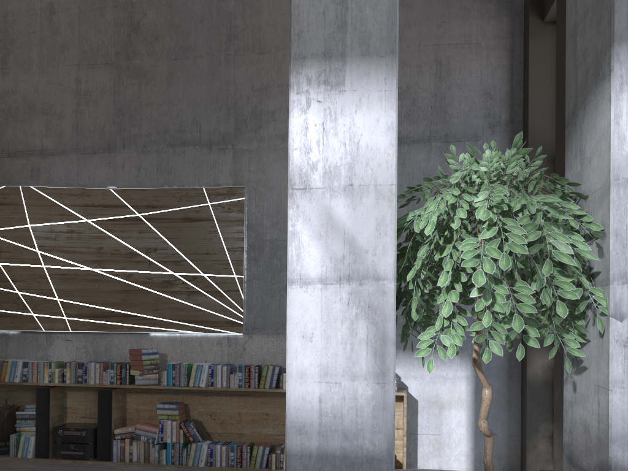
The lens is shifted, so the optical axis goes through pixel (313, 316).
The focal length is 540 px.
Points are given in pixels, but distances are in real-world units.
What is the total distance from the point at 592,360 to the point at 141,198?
15.8 ft

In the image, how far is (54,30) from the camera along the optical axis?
5842 millimetres

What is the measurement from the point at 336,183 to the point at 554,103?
397 cm

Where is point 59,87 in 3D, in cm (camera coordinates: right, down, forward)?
(-275, -248, 583)

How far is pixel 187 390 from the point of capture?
560 cm

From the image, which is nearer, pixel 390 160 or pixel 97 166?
pixel 390 160

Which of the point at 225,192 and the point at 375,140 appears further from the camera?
the point at 225,192

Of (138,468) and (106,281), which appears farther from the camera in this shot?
(106,281)

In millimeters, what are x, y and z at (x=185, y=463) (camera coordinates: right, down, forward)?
(-1268, 1449, 5309)

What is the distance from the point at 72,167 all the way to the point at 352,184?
4.82m

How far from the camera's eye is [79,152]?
5.79 metres

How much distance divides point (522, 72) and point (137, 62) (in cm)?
394

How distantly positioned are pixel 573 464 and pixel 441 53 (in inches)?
175

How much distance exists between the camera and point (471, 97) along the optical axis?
5257 mm

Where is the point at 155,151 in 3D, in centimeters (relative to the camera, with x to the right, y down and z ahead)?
(-167, -175, 568)

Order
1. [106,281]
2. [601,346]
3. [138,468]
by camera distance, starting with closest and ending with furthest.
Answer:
1. [601,346]
2. [138,468]
3. [106,281]

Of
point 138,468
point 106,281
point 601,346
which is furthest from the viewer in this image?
point 106,281

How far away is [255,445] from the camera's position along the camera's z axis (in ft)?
17.3

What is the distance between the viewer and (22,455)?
554 centimetres

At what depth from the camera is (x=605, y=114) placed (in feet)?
6.34

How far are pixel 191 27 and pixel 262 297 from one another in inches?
116

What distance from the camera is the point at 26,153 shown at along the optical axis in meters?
5.87

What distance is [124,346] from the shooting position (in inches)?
225
